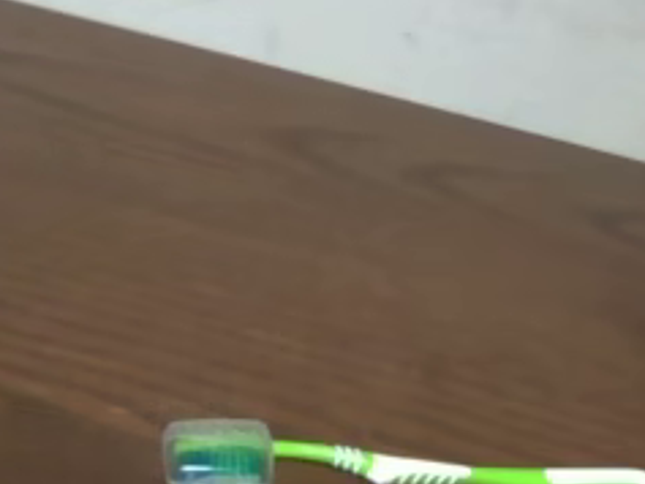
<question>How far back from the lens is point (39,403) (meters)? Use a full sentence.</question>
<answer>Measured from the camera, point (39,403) is 0.329 m away.</answer>
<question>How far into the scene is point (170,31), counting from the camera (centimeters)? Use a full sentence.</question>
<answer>Point (170,31) sits 61.3 cm from the camera.</answer>
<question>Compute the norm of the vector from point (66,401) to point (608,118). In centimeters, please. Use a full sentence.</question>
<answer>Going straight from point (66,401) to point (608,118) covers 42.9 cm.</answer>
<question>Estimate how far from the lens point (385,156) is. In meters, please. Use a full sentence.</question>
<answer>In this image, the depth of point (385,156) is roughly 0.544 m.</answer>
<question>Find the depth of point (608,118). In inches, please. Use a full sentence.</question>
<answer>Along the camera's viewing axis, point (608,118) is 23.9 in out.</answer>
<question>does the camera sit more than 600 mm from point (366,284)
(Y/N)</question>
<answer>N</answer>
